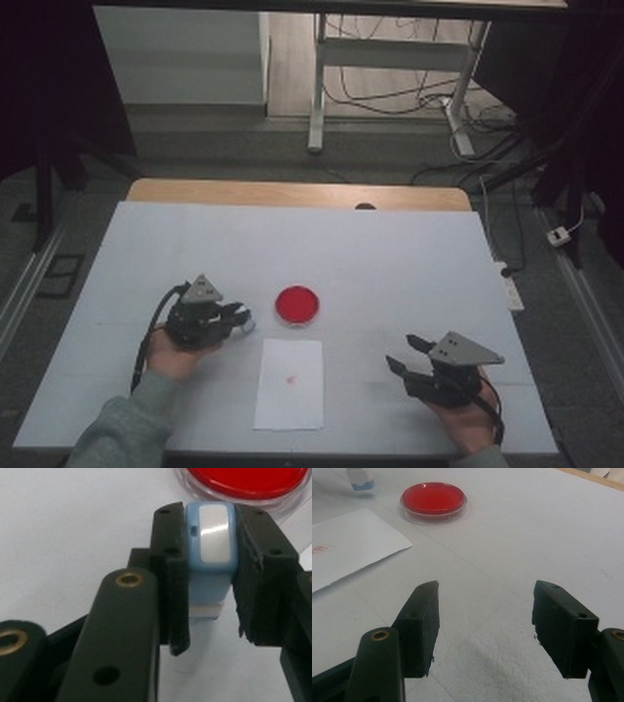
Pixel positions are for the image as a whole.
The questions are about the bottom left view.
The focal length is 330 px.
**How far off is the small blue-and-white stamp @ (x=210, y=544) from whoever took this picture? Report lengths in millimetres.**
I'd say 102 mm.

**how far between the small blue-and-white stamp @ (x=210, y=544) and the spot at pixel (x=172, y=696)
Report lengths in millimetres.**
Around 67 mm, point to point.

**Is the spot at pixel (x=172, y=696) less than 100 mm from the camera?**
Nope

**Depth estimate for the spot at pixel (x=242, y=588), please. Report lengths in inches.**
Somewhere near 3.8 in.

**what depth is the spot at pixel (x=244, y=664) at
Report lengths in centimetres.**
The spot at pixel (x=244, y=664) sits about 14.0 cm away.

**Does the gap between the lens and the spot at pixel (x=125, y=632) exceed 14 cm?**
Nope

